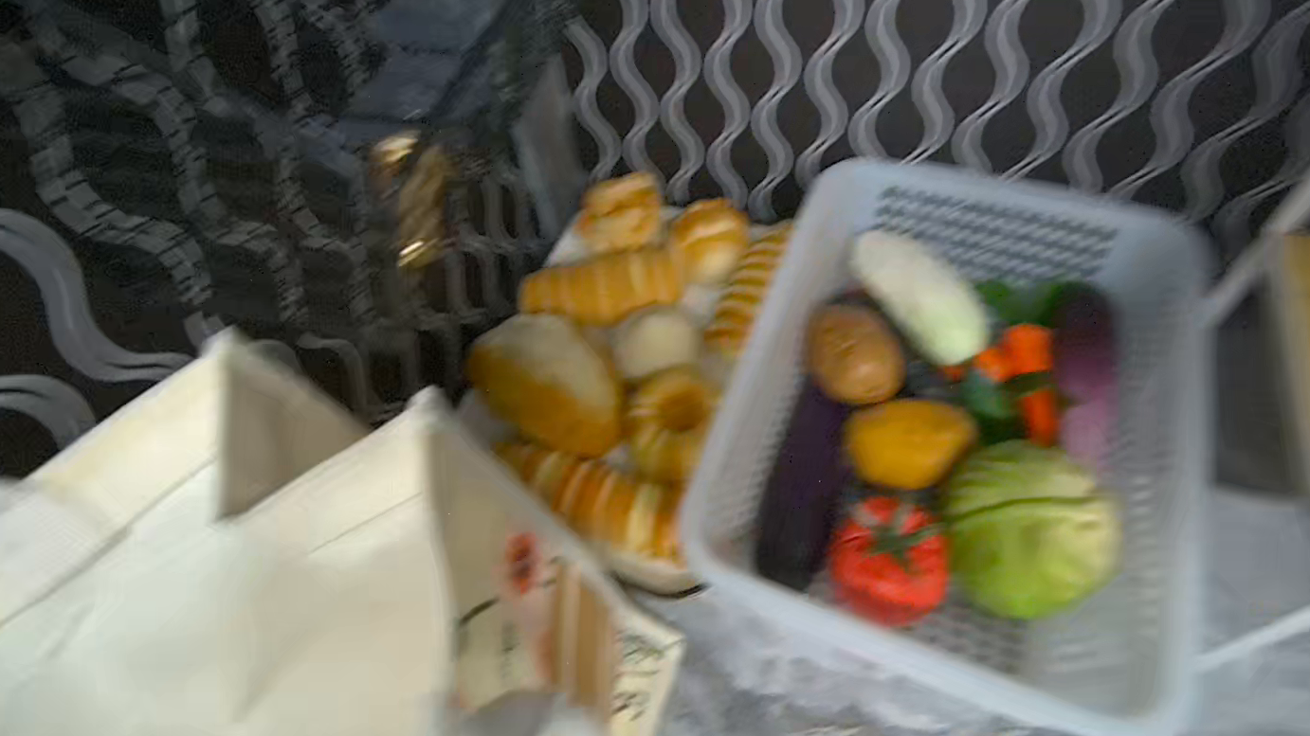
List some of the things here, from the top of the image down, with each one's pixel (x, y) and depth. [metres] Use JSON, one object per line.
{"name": "bread", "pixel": [624, 213], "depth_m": 0.583}
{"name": "bread", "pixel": [711, 237], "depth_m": 0.557}
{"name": "bread", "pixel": [600, 291], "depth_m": 0.550}
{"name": "bread", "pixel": [732, 320], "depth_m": 0.529}
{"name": "bread", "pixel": [650, 341], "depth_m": 0.512}
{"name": "purple eggplant", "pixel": [1084, 344], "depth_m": 0.451}
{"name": "orange carrot", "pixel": [1027, 347], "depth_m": 0.474}
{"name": "brown potato", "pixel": [854, 357], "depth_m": 0.443}
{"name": "bread", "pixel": [539, 374], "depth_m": 0.483}
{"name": "orange carrot", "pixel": [1038, 408], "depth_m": 0.445}
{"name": "bread", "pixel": [667, 420], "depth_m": 0.477}
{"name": "yellow vegetable", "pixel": [910, 443], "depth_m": 0.430}
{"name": "purple eggplant", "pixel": [809, 475], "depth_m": 0.442}
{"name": "bread", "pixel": [631, 521], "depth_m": 0.454}
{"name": "green cabbage", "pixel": [1032, 533], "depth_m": 0.363}
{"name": "red tomato", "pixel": [888, 559], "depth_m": 0.388}

